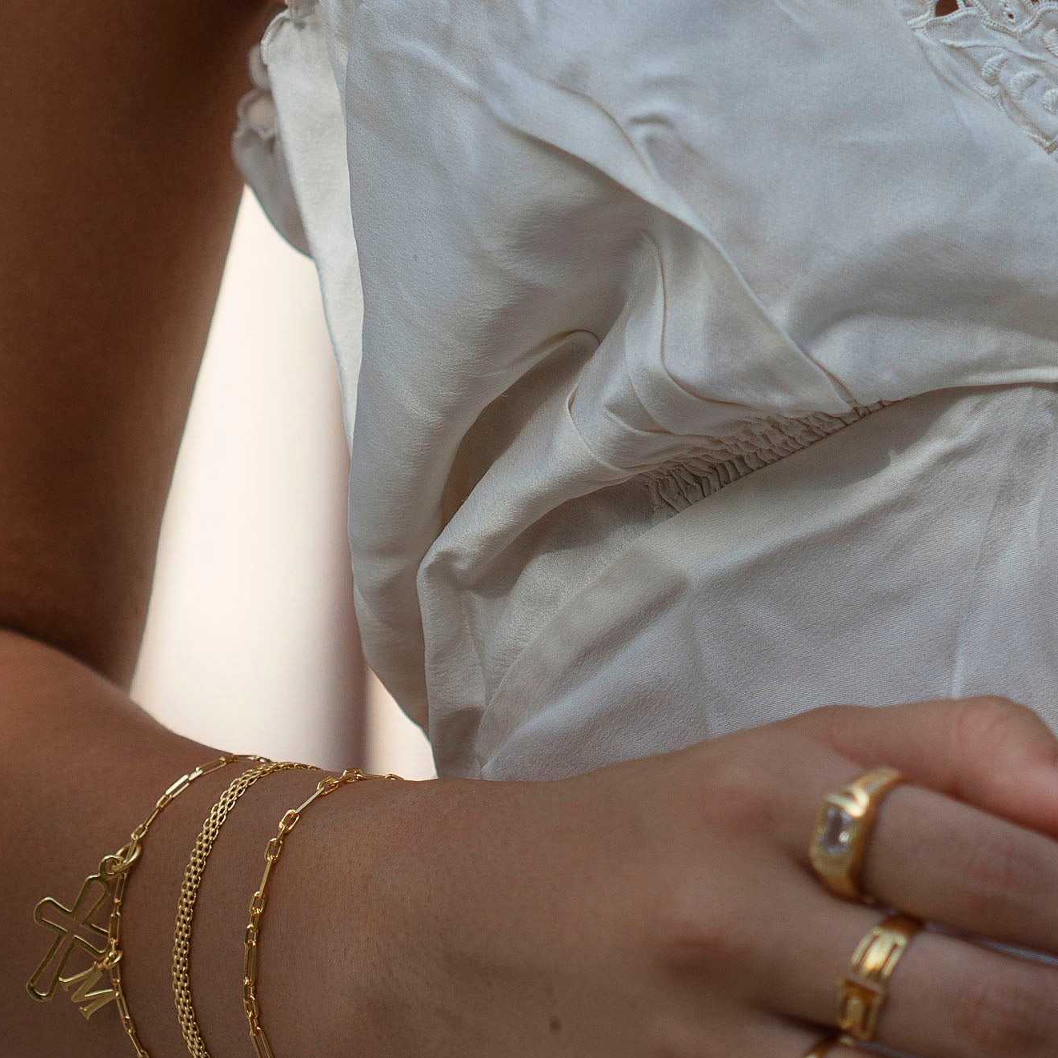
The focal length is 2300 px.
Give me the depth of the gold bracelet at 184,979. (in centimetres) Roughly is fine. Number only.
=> 42
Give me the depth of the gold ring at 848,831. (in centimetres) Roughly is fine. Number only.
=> 31
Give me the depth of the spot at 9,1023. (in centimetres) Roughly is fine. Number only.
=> 47
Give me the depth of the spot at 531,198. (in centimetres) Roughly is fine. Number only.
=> 38
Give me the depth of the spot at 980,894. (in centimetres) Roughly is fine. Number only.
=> 31
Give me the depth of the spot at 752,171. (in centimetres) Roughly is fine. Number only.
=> 36
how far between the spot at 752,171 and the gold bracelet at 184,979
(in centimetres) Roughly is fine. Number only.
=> 17
